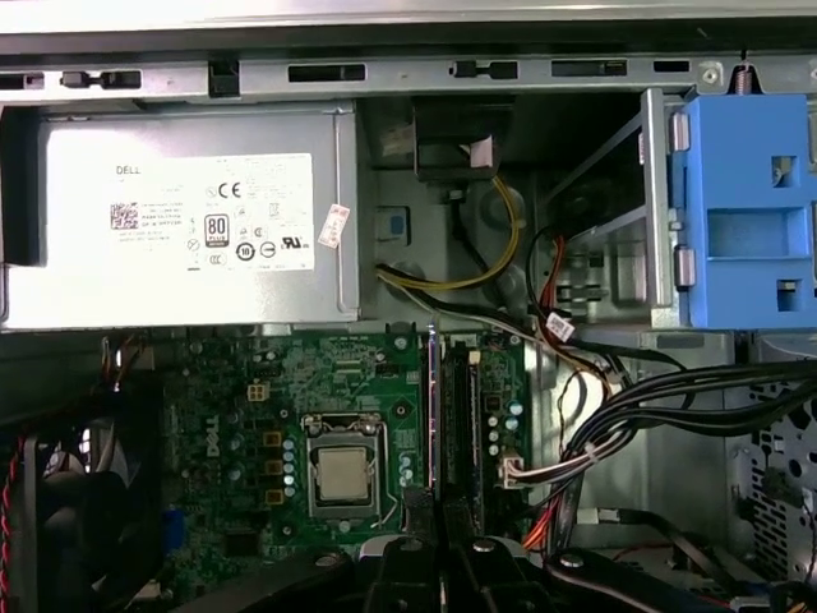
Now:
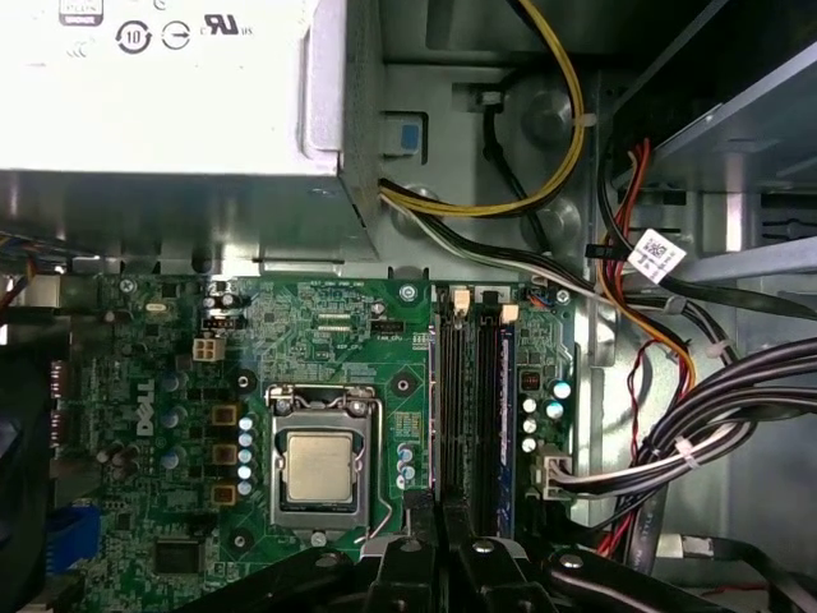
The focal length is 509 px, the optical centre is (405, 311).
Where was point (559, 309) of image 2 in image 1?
[512, 350]
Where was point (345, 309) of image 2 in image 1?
[355, 357]
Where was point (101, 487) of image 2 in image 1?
[183, 496]
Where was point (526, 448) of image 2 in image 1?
[492, 452]
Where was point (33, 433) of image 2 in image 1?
[148, 463]
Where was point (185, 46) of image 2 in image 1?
[273, 255]
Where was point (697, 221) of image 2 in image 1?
[613, 277]
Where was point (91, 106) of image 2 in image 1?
[224, 289]
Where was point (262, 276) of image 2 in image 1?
[293, 335]
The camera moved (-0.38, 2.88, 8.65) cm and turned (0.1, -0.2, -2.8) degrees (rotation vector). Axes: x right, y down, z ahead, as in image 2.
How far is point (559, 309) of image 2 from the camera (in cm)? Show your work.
In image 1: (512, 350)
Lens distortion: small
Without the rotation = (512, 350) rotated by (-0.1, 0.2, 2.8) degrees = (512, 356)
Parallax in x = 512 − 559 = -47 px
Pixels from centre = 512 − 405 = 107 px
Depth = (focal length × move right − pixels from centre × move ahead) ÷ parallax = (509 × (-0.38) − 107 × 8.65) ÷ (-47) = (-193.42 − 925.55) ÷ (-47) = -1118.97 ÷ (-47) = 23.8 cm
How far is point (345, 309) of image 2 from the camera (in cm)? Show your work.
In image 1: (355, 357)
Lens distortion: small
Without the rotation = (355, 357) rotated by (-0.1, 0.2, 2.8) degrees = (355, 355)
Parallax in y = 355 − 309 = 46 px
Pixels from centre = 355 − 311 = 44 px
Depth = (focal length × move down − pixels from centre × move ahead) ÷ parallax = (509 × 2.88 − 44 × 8.65) ÷ 46 = (1465.92 − 380.6) ÷ 46 = 1085.32 ÷ 46 = 23.6 cm
